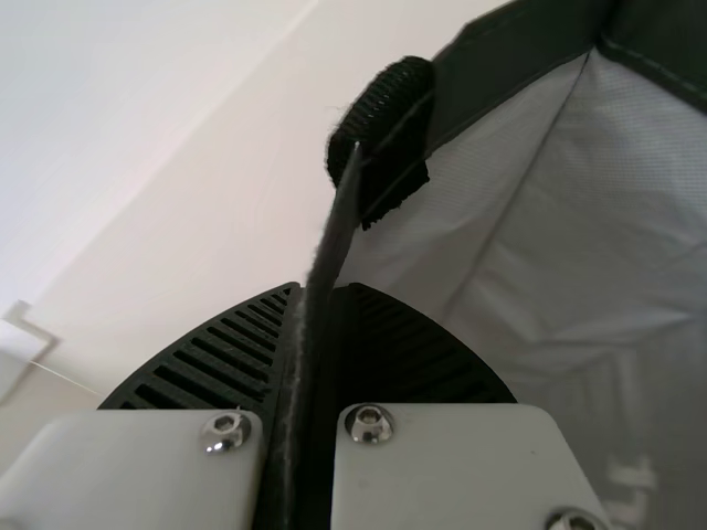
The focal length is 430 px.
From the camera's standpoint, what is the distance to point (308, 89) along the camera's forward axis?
374 mm

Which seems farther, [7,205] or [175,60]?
[7,205]

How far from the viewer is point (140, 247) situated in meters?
0.500

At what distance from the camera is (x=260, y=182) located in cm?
43.1

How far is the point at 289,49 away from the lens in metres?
0.363

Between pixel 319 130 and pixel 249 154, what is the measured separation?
0.242 feet

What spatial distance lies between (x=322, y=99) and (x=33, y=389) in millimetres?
544

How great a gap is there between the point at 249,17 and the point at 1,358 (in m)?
0.554

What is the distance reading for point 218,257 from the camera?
0.492 m

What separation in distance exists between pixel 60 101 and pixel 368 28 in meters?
0.309

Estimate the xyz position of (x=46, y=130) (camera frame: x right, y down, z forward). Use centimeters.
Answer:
(-31.2, -12.9, 43.3)

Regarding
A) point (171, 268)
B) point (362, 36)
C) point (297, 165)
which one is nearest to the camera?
point (362, 36)

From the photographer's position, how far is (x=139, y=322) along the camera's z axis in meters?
0.567

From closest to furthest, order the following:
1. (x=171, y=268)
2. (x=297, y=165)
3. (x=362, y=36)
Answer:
(x=362, y=36) < (x=297, y=165) < (x=171, y=268)

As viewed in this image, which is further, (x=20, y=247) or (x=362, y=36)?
(x=20, y=247)

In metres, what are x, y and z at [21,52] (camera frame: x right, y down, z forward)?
(-0.307, -0.191, 0.396)

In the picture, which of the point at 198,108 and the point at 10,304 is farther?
the point at 10,304

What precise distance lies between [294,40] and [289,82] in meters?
0.034

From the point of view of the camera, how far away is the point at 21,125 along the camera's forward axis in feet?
1.415

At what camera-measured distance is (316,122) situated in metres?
0.390

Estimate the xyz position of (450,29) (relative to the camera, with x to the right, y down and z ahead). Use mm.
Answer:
(77, -183, 341)

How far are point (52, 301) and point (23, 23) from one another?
1.113 feet

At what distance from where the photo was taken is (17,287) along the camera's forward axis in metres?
0.557
